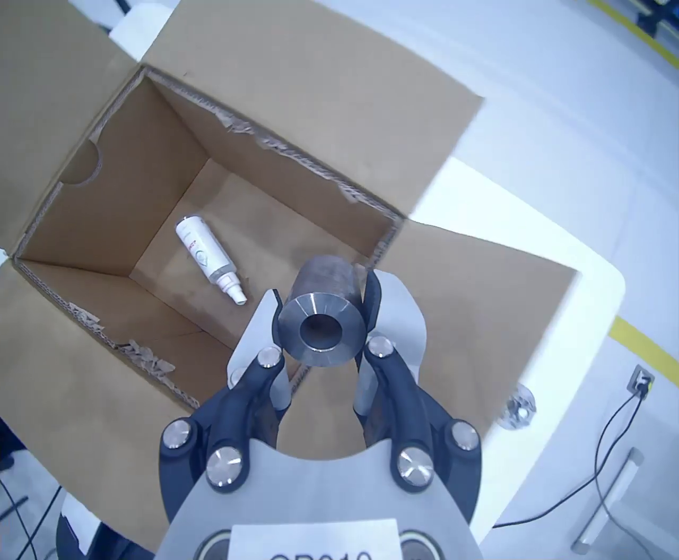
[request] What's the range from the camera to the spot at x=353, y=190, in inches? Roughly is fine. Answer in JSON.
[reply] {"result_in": 9}
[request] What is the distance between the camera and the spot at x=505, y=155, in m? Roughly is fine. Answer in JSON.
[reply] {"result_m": 1.08}
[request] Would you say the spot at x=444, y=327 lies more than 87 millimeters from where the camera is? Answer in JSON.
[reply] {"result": true}
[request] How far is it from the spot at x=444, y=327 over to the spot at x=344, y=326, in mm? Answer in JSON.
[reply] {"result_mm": 91}
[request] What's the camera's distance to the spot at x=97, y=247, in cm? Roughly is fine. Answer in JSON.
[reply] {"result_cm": 30}
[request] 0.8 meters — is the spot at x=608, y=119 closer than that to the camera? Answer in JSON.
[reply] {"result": false}
